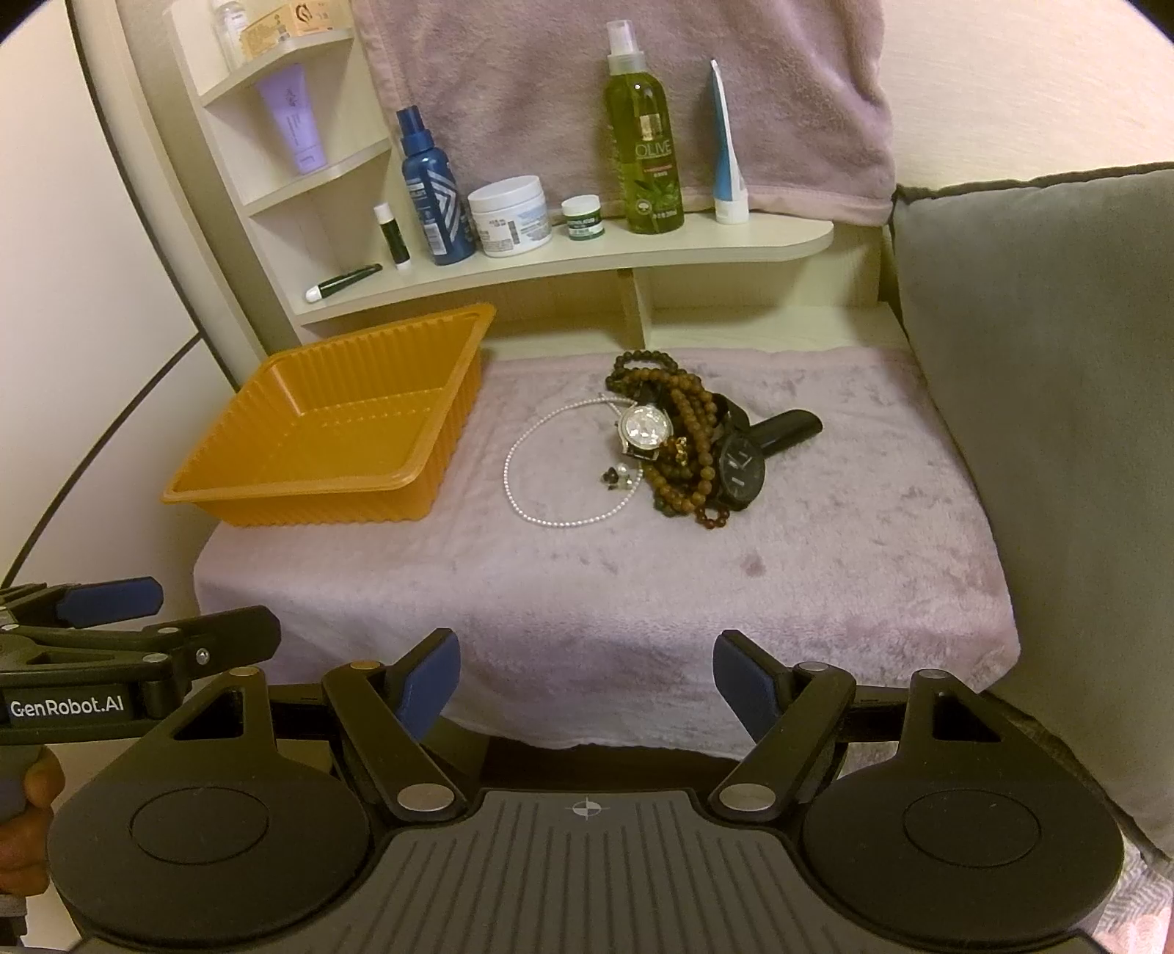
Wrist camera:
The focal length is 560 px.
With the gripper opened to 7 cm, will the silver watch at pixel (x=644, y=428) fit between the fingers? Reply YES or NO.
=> YES.
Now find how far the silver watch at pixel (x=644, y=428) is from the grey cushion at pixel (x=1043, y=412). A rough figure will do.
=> 25 cm.
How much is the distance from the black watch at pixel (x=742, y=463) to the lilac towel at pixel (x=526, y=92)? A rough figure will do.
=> 35 cm.
